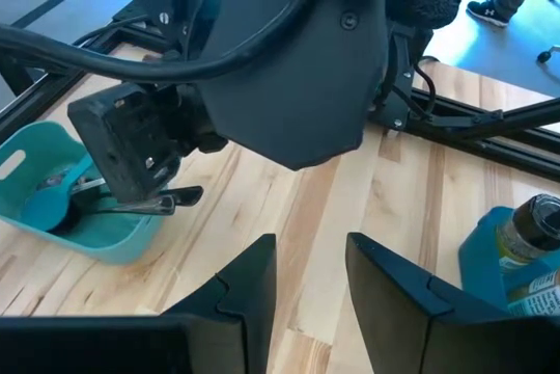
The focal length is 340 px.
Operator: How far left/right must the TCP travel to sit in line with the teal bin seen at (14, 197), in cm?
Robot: Looks like 27.2 centimetres left.
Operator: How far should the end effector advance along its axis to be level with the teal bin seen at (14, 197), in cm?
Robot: Roughly 20.1 centimetres.
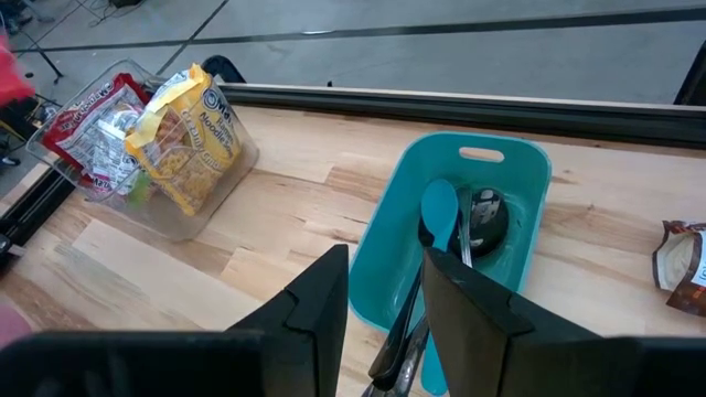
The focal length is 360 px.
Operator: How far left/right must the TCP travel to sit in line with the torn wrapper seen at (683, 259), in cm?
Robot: Looks like 18.2 centimetres right.
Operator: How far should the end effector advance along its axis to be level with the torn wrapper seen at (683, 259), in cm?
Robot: Roughly 8.7 centimetres.
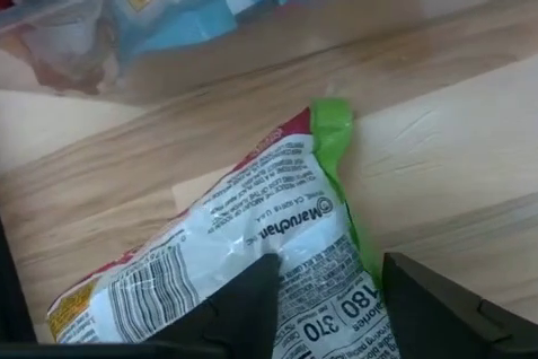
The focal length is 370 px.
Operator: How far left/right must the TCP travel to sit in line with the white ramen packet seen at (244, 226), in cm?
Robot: Looks like 2.7 centimetres left.
